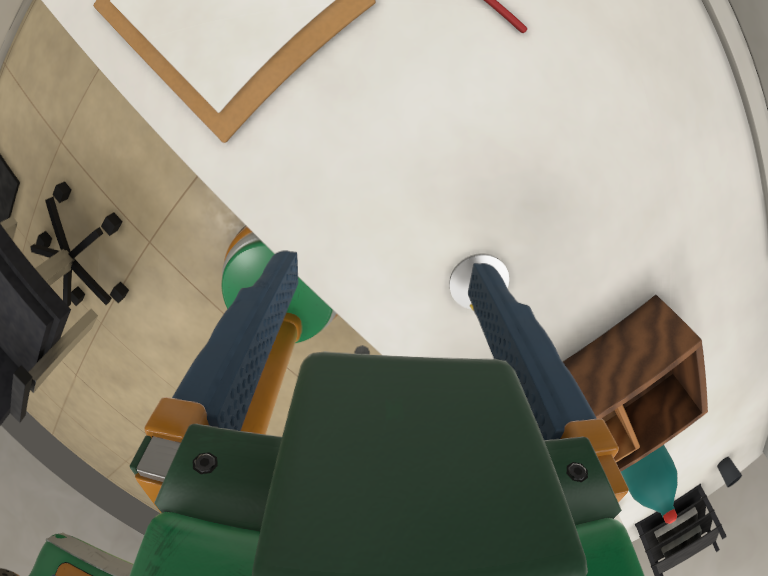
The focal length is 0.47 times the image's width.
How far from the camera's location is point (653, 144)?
30.9 cm

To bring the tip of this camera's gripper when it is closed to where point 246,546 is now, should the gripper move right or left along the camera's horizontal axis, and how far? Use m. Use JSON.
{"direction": "left", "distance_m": 0.020}

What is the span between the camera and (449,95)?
302 millimetres

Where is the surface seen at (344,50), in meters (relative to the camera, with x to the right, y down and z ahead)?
(-0.036, -0.217, 0.282)

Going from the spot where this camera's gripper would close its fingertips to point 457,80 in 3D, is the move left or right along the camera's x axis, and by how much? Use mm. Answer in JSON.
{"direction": "right", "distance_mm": 67}

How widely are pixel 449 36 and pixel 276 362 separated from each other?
0.807m

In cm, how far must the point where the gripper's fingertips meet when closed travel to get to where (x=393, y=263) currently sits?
21.9

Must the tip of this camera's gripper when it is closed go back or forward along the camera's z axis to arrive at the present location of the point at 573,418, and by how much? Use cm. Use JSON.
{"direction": "back", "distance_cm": 8.8}

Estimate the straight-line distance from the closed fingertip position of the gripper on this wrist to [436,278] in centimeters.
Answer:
23.3

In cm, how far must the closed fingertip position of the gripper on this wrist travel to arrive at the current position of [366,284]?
23.1

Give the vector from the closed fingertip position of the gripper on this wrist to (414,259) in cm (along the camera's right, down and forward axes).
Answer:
(3.2, -2.3, 21.5)

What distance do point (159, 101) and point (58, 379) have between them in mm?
2343

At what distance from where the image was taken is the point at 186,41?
0.259 m

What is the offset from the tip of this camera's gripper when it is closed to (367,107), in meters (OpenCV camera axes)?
(-0.016, -0.160, 0.141)

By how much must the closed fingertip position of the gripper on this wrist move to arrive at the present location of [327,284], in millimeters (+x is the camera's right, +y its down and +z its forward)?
(-63, 3, 231)

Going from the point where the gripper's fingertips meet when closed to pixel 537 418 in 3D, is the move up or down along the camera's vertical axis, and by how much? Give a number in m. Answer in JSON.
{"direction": "down", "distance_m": 0.043}

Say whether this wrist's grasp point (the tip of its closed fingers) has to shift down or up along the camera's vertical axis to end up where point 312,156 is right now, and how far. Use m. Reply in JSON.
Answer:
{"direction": "up", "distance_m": 0.120}

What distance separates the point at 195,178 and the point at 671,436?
54.07 inches

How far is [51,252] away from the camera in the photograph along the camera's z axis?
1045 millimetres

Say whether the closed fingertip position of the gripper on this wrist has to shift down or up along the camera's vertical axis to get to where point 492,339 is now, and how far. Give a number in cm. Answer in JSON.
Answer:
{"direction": "down", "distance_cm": 2.6}
